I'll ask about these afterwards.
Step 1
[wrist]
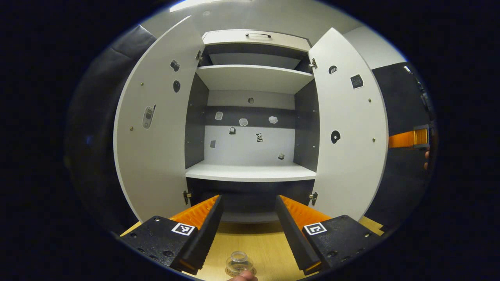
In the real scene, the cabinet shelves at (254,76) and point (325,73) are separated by 12 inches, point to point.
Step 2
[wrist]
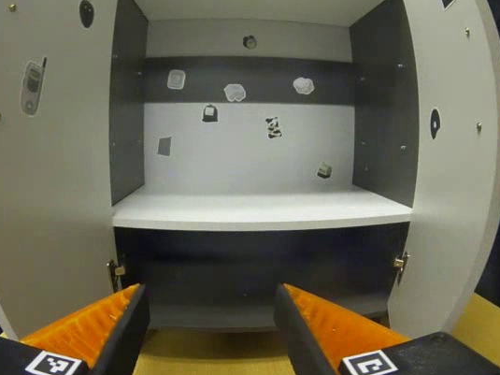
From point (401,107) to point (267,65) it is 13 inches.
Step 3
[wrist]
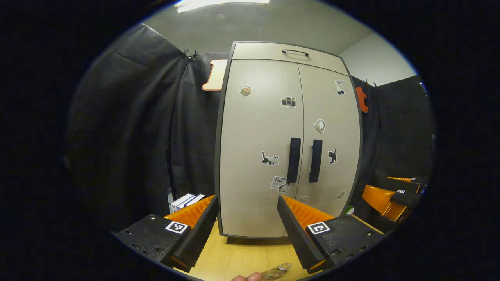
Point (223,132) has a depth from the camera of 14 inches.
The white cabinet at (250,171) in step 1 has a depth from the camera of 18 inches.
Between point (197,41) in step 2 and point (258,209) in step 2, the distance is 18 inches.
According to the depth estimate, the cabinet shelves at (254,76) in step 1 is 19 inches from the camera.
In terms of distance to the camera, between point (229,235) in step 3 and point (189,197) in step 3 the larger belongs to point (189,197) in step 3.
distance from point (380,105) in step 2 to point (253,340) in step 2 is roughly 23 inches
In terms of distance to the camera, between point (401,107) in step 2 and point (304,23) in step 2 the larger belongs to point (304,23) in step 2.
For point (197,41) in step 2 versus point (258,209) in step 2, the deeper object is point (197,41) in step 2.
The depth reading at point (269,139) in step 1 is 25 inches.
